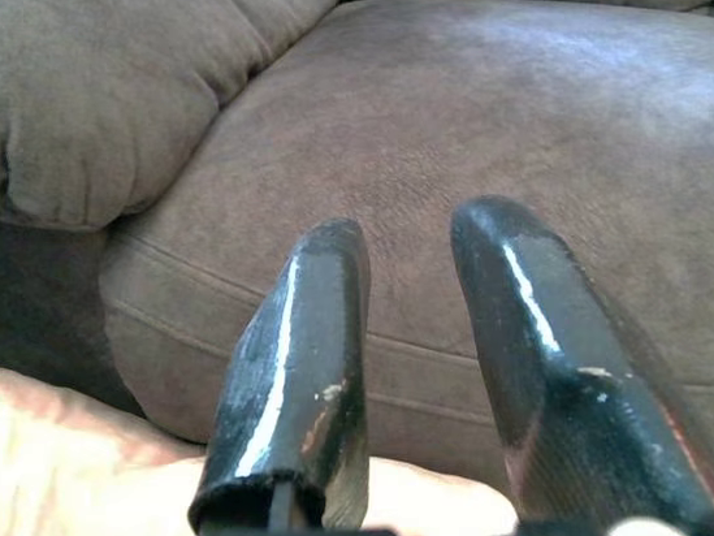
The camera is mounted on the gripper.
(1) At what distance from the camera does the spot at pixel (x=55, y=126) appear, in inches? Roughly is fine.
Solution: 9 in
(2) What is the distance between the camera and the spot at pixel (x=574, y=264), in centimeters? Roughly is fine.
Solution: 7 cm
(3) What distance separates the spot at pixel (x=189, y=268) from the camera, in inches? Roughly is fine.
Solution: 11 in
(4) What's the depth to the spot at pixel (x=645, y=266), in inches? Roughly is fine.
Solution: 11 in
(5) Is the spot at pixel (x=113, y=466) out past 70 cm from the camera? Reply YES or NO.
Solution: NO
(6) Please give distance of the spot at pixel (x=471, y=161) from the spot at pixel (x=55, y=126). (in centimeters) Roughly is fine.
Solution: 22 cm
